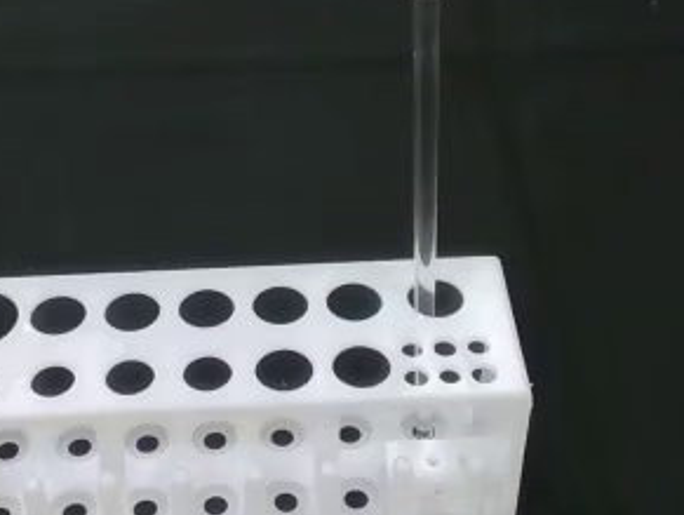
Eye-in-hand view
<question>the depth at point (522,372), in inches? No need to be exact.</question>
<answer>Maybe 21 inches.</answer>
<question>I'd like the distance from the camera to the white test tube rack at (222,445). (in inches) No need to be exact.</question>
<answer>Depth: 21 inches.</answer>
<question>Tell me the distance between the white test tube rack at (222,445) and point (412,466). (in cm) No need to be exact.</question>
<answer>Estimated: 7 centimeters.</answer>
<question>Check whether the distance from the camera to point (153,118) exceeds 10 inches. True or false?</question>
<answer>True</answer>
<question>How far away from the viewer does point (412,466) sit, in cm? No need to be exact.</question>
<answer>54 centimeters, roughly.</answer>
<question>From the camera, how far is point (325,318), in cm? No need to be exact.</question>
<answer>Around 55 centimeters.</answer>
